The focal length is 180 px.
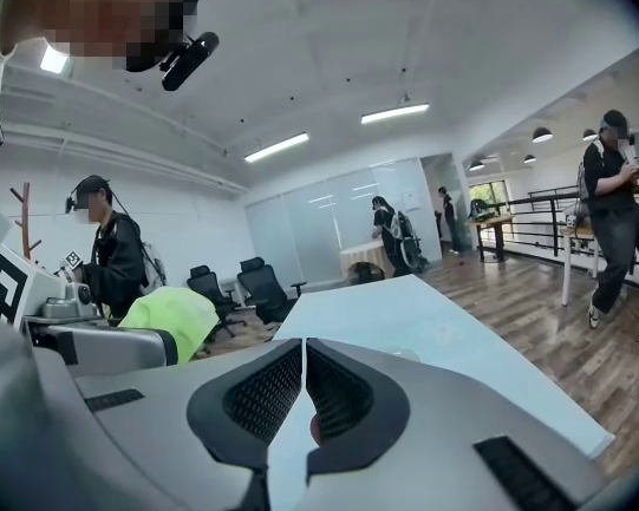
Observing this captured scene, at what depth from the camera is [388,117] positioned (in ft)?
10.350

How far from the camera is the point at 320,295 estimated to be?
1.158m

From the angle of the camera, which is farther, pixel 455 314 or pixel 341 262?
pixel 341 262

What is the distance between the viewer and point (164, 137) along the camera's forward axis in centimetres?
196.8

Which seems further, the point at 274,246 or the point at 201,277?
the point at 274,246

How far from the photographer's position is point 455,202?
137.13 inches

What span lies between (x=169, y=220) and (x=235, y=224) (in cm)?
154.3

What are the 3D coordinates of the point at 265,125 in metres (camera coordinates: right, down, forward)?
(-1.033, -2.528, 2.894)

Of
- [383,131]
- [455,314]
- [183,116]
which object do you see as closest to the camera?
[455,314]

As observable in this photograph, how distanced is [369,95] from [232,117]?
2.540m

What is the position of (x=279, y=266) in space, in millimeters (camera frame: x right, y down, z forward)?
(-920, 248, 4018)

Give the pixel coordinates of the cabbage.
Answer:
[173,315]

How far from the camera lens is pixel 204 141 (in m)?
2.429

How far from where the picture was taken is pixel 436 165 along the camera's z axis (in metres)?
3.730

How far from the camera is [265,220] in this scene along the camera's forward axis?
3933 millimetres

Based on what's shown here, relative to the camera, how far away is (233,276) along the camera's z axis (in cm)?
325.5

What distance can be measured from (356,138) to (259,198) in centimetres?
255.6

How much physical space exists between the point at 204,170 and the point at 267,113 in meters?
1.605
